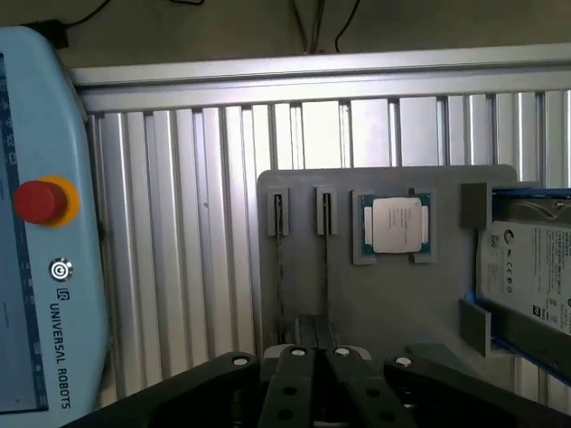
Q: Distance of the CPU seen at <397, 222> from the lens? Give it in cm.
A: 27.1
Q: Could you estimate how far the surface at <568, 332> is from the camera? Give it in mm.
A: 192
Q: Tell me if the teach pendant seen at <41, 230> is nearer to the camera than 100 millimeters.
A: no
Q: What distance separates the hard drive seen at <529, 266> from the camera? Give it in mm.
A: 220
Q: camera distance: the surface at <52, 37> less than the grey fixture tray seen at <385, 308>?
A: no
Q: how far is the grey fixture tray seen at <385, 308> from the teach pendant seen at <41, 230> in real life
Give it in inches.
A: 10.5
